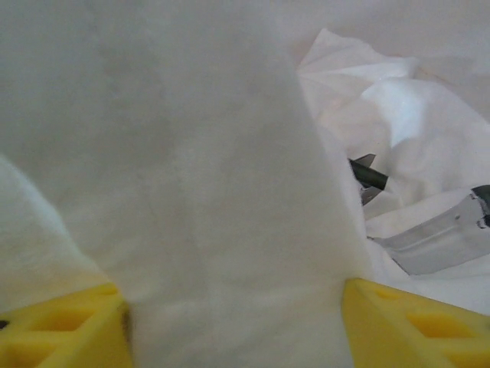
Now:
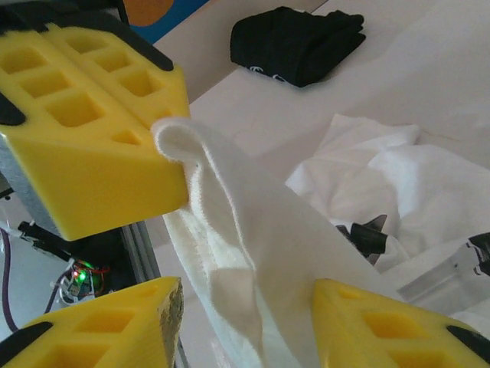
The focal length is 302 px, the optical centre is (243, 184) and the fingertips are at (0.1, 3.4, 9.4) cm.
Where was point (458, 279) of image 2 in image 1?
[460, 231]
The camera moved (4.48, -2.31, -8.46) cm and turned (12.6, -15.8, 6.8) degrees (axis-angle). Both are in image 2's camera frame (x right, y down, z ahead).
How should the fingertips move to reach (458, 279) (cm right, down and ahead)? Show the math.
Same point in image 1: (460, 231)
Lens distortion: small
With the camera's turn undone = (460, 231) rotated by (-12.6, 15.8, -6.8) degrees = (656, 287)
Shift in x = 656 - 458 = 198 px
Pixels from centre = 656 - 243 = 413 px
Depth = (focal length × move right - pixels from centre × move ahead) / shift = (302 × 4.48 - 413 × (-8.46)) / 198 = (1352.96 - (-3493.98)) / 198 = 4846.94 / 198 = 24.5 cm
Right of the camera ≈ 17.8 cm
Down from the camera ≈ 7.8 cm
Offset = (right, down, depth) - fingertips = (17.8, 7.8, 24.5) - (0.1, 3.4, 9.4) = (17.7, 4.4, 15.1) cm
Would the fingertips close on that exact spot? no
